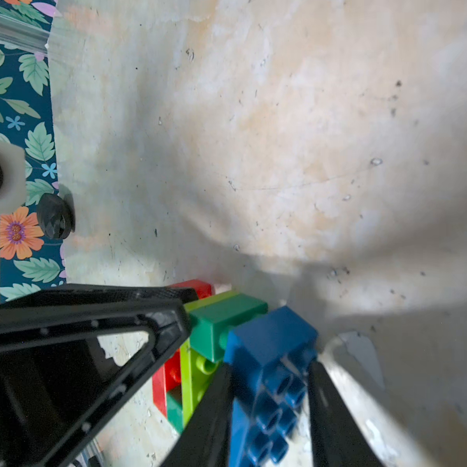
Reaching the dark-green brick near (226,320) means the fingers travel 17 mm left, 6 mm up and 20 mm forward.
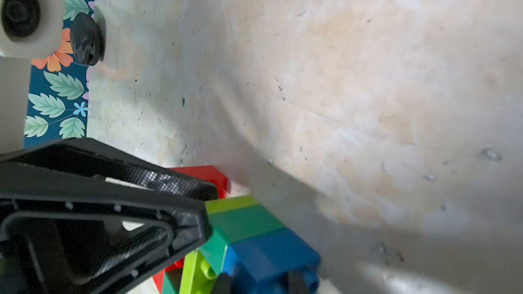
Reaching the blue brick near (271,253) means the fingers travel 6 mm right, 9 mm up and 6 mm forward.
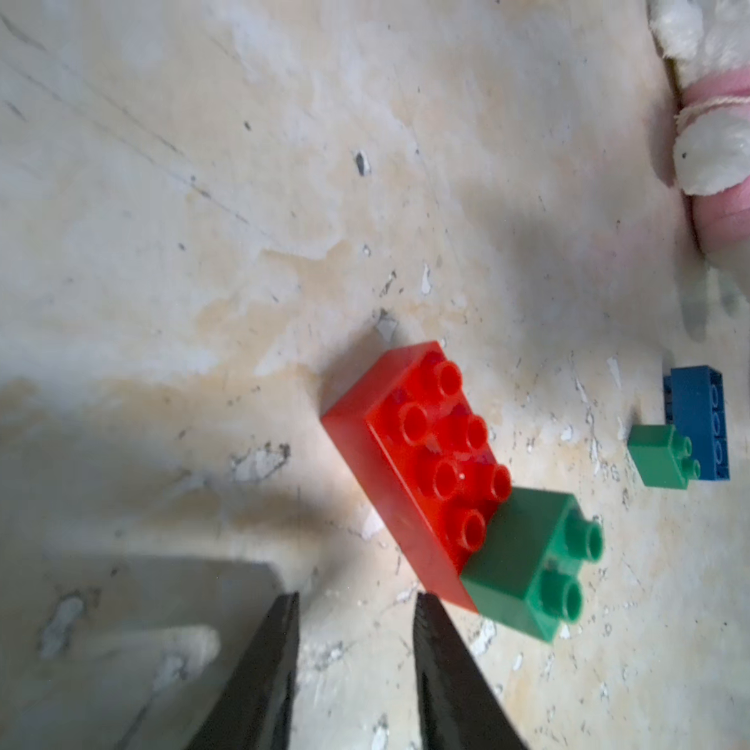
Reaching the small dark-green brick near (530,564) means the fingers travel 38 mm right, 11 mm up and 3 mm forward.
